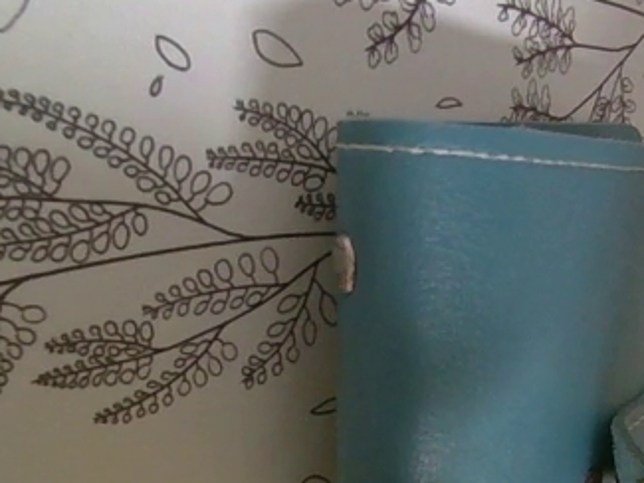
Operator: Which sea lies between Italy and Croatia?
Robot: The Adriatic Sea lies between Italy and Croatia.
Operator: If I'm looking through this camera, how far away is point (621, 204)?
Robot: 10.2 centimeters
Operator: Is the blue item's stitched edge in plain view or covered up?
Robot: In plain view
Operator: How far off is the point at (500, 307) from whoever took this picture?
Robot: 8.7 centimeters
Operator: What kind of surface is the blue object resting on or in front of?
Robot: A pale surface with a leafy branch pattern
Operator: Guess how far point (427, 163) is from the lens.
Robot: 7.8 centimeters
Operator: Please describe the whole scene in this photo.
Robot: A blue, leather-like item with a line of pale stitching near its top edge fills much of the right side. Behind it is a pale surface printed with dark outlines of leafy branches and a few loose leaves. Part of another bluish object shows at the lower right edge.
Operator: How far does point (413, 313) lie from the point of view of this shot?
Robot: 8.0 centimeters
